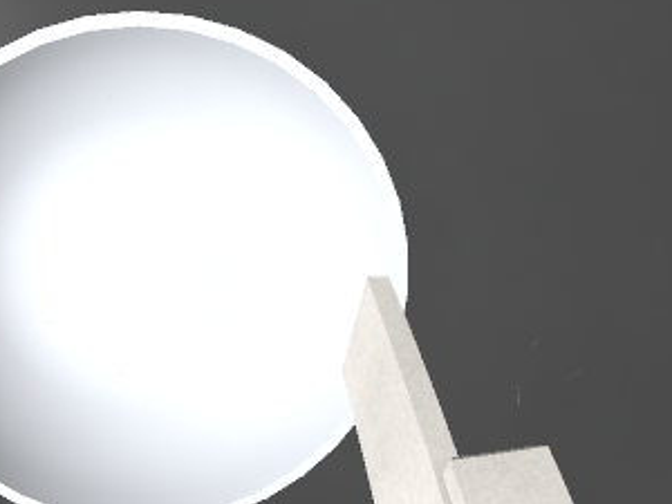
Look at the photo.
The z-distance from the camera to the spot at (558, 381) is two hundred fourteen millimetres.
From the camera's viewpoint, the farther of the bowl near (140, 265) and the spot at (191, 61) is the bowl near (140, 265).
The distance from the camera to the spot at (294, 227) is one hundred sixty-one millimetres.
The distance of the spot at (294, 227) from the bowl near (140, 265) is about thirty-nine millimetres.
The spot at (619, 352) has a depth from the camera of two hundred twenty-one millimetres.
